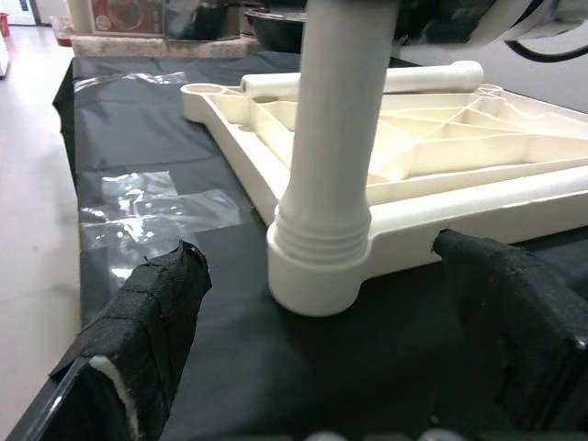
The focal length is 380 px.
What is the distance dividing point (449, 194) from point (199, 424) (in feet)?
0.525

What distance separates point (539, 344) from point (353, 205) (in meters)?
0.101

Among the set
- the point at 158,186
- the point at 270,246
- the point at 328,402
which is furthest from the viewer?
the point at 158,186

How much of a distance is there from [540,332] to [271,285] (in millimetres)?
141

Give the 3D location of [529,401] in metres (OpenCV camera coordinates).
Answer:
(0.042, 0.033, 0.066)

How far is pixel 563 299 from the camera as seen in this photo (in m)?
0.066

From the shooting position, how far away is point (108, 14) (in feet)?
3.100

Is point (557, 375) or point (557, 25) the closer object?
point (557, 375)

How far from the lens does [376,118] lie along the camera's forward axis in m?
0.146

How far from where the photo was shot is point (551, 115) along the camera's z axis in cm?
39.7

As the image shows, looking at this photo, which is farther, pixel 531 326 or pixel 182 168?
pixel 182 168

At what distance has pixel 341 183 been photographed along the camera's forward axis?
6.00 inches

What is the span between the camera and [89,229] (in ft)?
0.780

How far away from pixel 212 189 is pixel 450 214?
0.176m

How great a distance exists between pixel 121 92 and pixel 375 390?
50.4 cm

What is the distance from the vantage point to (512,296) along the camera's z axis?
7.3 cm

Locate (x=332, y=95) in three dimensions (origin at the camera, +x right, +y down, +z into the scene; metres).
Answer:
(0.014, -0.044, 0.135)

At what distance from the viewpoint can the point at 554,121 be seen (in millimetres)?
388

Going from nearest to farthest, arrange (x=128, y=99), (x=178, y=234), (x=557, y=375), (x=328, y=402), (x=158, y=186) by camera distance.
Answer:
(x=557, y=375), (x=328, y=402), (x=178, y=234), (x=158, y=186), (x=128, y=99)

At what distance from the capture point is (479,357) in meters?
0.081

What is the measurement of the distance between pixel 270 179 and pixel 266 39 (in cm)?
83.3

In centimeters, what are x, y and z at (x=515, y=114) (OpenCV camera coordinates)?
(25.5, -11.8, 42.4)

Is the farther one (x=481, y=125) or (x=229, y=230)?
(x=481, y=125)
